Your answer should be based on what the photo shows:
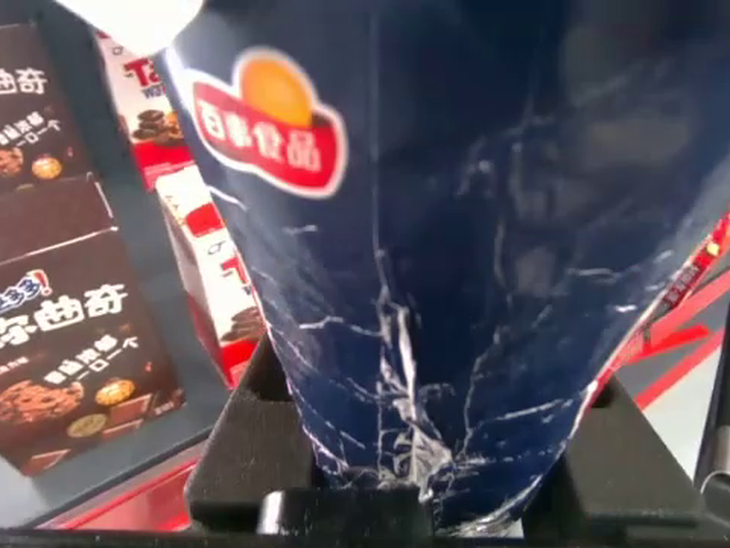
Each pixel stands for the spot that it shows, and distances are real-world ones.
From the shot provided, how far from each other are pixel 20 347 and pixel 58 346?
1.5cm

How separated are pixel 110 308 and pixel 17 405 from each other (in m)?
0.065

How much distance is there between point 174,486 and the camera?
29.2cm

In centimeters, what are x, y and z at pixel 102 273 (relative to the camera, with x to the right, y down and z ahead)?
(-12.0, 0.0, 22.9)

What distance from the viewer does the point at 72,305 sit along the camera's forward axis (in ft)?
0.750

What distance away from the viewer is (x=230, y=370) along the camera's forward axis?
30.9 cm

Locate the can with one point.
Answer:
[496,229]

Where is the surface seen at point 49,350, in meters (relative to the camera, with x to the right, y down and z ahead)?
(-0.149, 0.036, 0.234)

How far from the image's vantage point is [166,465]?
28.9cm

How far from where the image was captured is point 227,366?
0.999 feet

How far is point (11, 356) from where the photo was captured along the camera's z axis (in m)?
0.225

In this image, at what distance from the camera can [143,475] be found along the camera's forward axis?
28.4 cm

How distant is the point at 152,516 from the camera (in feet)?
0.959
